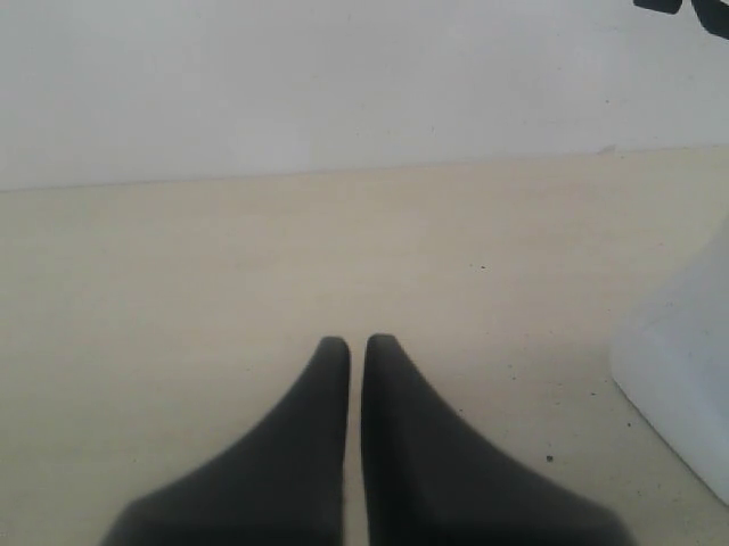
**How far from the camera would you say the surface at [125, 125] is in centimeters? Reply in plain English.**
Maybe 62.3 centimeters.

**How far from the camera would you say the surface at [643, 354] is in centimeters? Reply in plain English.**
Maybe 37.0 centimeters.

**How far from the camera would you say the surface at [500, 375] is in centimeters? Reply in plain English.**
Maybe 38.2 centimeters.

